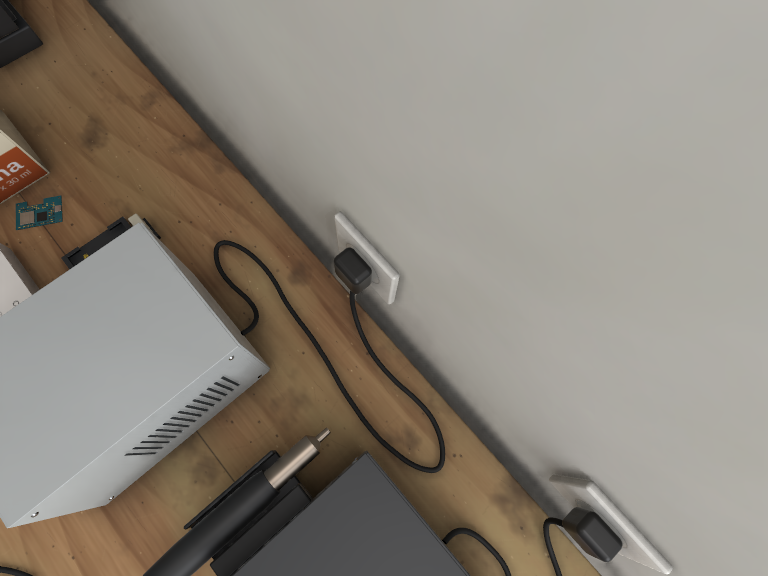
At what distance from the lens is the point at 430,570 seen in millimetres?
397

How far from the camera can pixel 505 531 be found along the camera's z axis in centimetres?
52.5

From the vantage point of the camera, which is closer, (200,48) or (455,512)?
(200,48)

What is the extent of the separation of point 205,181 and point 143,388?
326 millimetres

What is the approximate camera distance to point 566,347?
0.886 feet

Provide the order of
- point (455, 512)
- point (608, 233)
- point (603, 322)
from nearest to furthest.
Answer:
point (608, 233), point (603, 322), point (455, 512)

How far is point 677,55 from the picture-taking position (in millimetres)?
120

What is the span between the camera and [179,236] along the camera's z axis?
0.614m

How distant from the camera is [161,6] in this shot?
0.475 m

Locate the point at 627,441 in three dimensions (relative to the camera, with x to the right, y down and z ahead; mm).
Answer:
(145, 91, 287)

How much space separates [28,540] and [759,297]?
0.656 m

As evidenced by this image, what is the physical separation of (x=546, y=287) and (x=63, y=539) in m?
0.558

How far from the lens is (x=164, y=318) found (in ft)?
1.400

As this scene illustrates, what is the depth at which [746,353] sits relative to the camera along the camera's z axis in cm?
16.7

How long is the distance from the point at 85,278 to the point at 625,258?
43.9cm

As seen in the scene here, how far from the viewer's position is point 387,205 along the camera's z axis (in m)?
0.345

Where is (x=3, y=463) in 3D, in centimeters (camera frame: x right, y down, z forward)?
(-30.4, 14.0, 38.6)

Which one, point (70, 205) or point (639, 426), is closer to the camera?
point (639, 426)

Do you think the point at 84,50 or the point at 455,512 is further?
the point at 84,50

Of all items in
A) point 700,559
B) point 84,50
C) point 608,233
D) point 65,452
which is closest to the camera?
point 608,233

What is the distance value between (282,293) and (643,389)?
1.435 feet

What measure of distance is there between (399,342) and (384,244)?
0.252 meters

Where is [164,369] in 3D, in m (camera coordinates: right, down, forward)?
(-0.188, 0.070, 0.413)
